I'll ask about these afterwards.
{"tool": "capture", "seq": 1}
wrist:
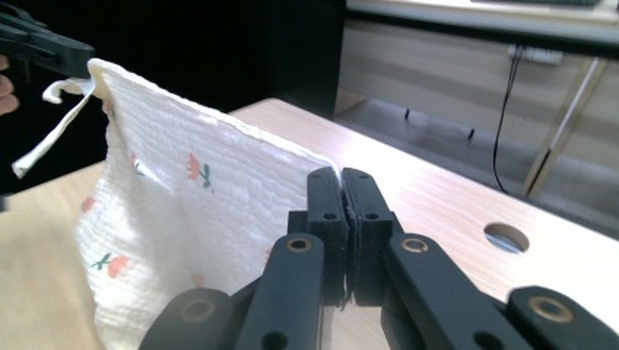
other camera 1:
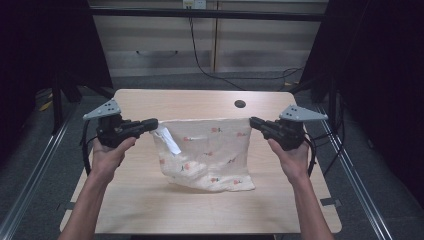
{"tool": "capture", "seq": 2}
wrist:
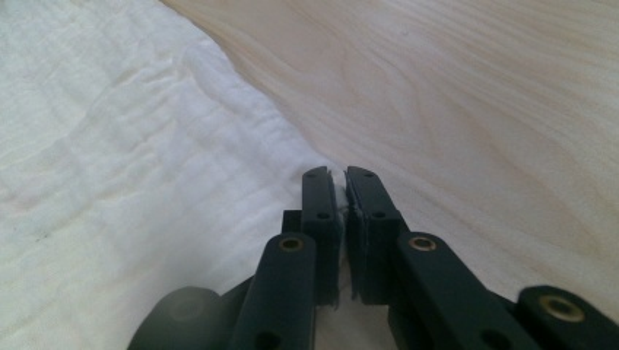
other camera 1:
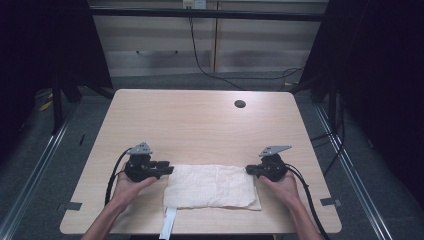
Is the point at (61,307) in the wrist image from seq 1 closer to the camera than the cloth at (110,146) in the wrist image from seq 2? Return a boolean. False
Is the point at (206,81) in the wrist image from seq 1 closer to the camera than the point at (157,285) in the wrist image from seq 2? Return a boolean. False
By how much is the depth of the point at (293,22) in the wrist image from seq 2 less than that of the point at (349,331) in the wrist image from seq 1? 13.2 cm.
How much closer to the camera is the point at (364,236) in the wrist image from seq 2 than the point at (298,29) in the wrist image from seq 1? 106.8 cm.
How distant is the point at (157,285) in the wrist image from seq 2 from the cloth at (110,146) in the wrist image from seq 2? Roughly 6.9 cm.
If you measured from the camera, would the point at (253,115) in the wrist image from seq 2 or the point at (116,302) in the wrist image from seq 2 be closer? The point at (116,302) in the wrist image from seq 2.
